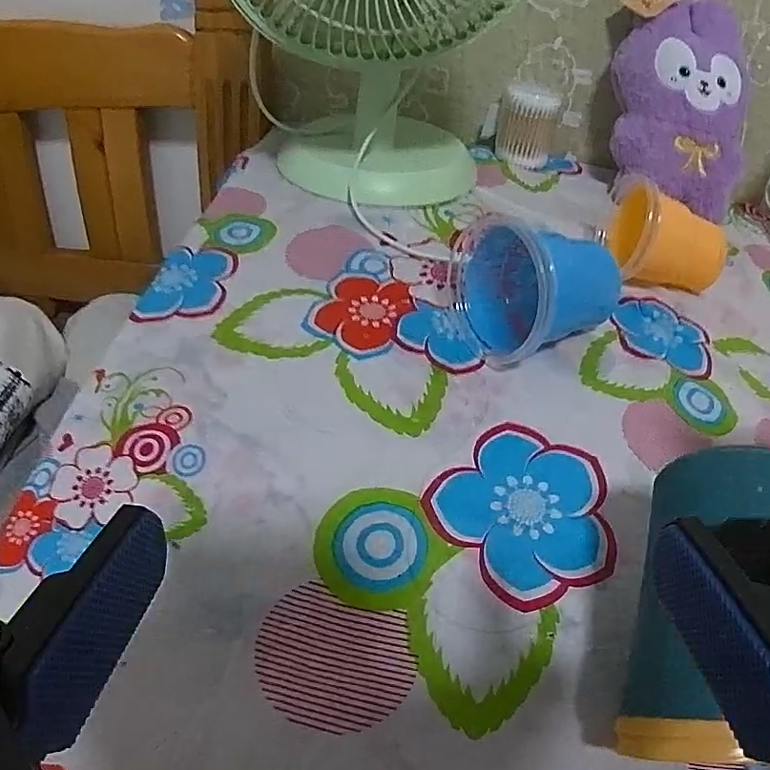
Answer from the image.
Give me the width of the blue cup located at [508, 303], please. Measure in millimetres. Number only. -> 90
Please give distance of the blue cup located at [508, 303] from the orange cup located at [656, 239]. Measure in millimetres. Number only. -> 119
